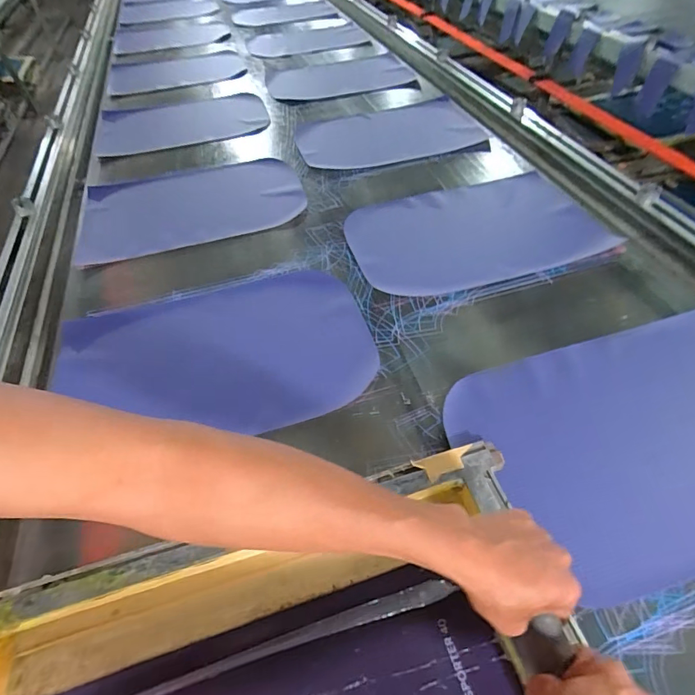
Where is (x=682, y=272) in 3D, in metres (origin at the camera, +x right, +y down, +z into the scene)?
(0.638, -0.143, 0.803)

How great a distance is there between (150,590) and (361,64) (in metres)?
1.691

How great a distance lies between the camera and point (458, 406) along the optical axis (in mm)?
615

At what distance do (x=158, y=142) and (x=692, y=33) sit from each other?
1.858 metres

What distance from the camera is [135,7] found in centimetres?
166.1

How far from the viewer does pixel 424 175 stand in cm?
106.2

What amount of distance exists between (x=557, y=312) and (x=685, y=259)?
0.333 meters

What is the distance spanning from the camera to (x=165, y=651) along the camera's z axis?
1.458ft

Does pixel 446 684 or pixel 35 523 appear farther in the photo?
pixel 35 523

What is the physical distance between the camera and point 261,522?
11.57 inches

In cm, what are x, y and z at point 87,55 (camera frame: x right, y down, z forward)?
(-86.9, -97.6, 141.1)

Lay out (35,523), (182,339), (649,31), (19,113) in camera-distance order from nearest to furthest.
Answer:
(35,523), (182,339), (649,31), (19,113)

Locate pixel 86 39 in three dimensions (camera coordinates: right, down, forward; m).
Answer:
(-0.885, -1.045, 1.431)

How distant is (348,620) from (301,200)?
83.6cm

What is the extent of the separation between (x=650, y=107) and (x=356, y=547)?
2034mm

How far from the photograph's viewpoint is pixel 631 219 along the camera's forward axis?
880 mm

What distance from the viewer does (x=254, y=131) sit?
1.207 m

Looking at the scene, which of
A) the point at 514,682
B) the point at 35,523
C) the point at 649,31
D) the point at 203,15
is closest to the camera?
the point at 514,682

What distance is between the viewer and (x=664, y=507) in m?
0.514

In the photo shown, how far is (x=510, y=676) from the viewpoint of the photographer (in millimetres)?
420

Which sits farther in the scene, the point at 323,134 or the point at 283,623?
the point at 323,134

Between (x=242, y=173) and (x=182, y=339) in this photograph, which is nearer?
(x=182, y=339)

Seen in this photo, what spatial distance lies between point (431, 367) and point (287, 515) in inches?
16.57
